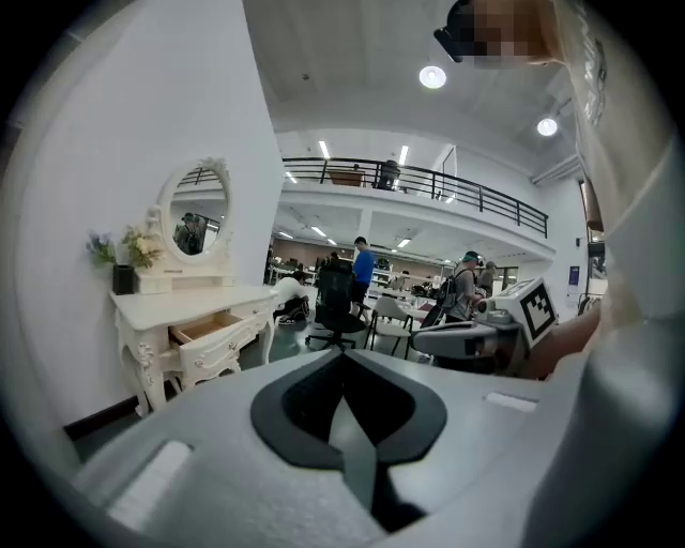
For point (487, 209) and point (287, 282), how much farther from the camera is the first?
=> about 0.6 metres
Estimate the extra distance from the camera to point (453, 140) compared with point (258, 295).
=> about 2.0 metres
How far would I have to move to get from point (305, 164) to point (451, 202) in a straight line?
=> about 3.9 metres
